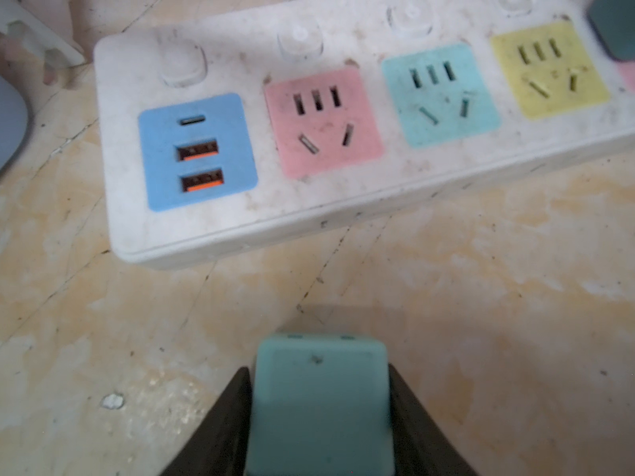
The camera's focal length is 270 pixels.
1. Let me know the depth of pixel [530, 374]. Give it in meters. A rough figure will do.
Close to 0.10 m.
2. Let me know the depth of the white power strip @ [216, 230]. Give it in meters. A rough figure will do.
Close to 0.08 m.
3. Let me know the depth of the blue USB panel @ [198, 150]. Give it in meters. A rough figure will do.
Close to 0.09 m.
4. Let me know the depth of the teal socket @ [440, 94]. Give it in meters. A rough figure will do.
Close to 0.09 m.
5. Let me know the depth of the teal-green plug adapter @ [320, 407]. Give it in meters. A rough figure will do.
Close to 0.07 m.
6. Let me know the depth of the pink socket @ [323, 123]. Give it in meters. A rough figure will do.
Close to 0.09 m.
